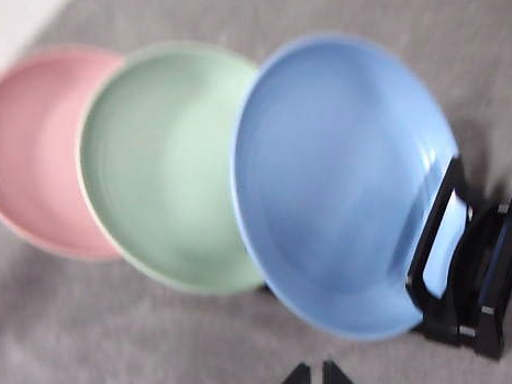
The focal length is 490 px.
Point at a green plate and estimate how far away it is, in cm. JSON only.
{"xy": [157, 129], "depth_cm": 38.9}
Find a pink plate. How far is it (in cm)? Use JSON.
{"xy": [23, 124], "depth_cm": 45.6}
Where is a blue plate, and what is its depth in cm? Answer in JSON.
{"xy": [345, 146], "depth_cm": 35.7}
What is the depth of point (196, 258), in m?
0.382
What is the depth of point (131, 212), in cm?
36.4
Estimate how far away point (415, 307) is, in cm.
32.2
